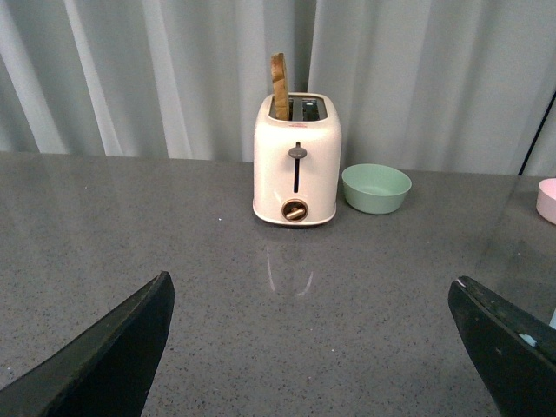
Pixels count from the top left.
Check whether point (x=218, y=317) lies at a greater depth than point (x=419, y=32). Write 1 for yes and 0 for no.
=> 0
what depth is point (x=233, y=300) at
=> Roughly 0.42 meters.
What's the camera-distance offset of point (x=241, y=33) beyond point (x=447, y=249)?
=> The gap is 0.11 meters.
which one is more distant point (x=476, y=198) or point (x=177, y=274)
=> Point (x=476, y=198), it's more distant.
